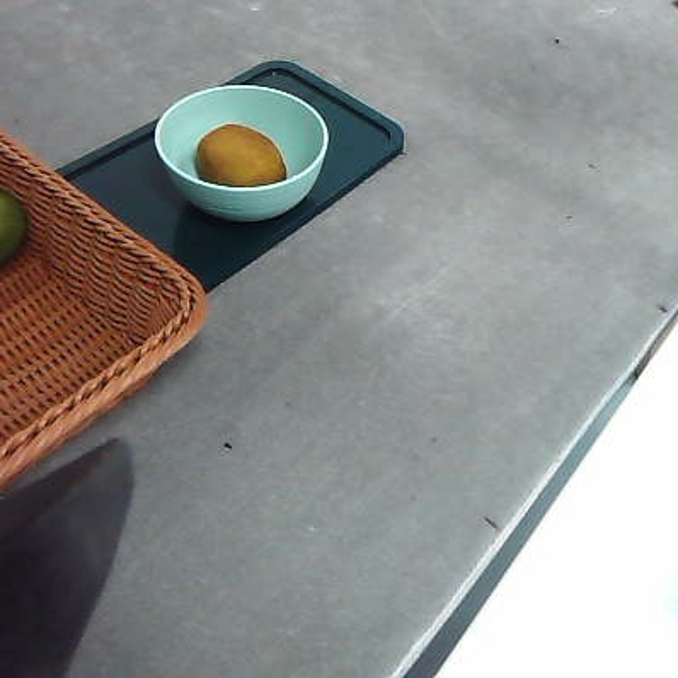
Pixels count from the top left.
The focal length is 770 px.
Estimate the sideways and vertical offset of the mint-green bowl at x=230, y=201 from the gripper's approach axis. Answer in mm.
134 to the left / 72 down
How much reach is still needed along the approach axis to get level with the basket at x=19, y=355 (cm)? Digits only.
31.4
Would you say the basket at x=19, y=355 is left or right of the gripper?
left
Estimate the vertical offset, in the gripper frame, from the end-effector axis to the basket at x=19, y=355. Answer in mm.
140 down
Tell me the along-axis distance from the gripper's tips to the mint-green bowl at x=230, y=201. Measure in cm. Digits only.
41.5
